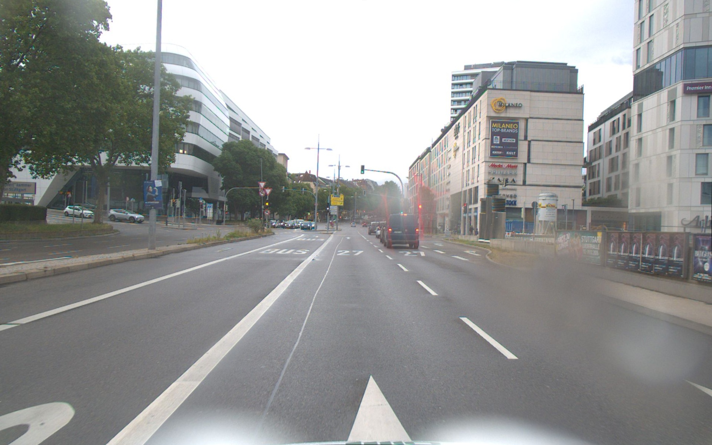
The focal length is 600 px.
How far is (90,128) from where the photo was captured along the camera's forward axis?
3865cm

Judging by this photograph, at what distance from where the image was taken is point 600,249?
1619 centimetres

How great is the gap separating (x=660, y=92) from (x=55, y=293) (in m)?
70.8

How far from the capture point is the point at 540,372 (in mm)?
6518

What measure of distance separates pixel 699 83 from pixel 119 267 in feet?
207

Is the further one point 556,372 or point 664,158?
point 664,158

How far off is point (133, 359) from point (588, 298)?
381 inches

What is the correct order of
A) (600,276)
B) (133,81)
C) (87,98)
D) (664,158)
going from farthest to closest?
1. (664,158)
2. (133,81)
3. (87,98)
4. (600,276)

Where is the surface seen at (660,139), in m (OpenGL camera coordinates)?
(33.89, 8.57, -67.99)

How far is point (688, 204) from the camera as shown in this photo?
63128 mm

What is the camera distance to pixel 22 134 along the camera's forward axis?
108ft

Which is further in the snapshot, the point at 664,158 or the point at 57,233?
the point at 664,158

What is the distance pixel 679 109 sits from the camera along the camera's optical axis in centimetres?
6404

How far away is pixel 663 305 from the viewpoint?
35.4 feet

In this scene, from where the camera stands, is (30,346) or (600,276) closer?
(30,346)

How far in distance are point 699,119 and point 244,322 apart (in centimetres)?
6628

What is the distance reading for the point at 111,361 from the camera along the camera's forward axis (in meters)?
6.69

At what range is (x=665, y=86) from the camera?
67121 mm

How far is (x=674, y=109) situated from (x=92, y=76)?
59.2 metres

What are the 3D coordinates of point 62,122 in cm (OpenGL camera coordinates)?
(-1787, 551, -3577)

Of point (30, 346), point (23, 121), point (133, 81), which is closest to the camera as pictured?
point (30, 346)

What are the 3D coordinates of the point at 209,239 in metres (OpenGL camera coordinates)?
(-9.68, -1.22, -38.08)

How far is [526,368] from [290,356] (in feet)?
8.78
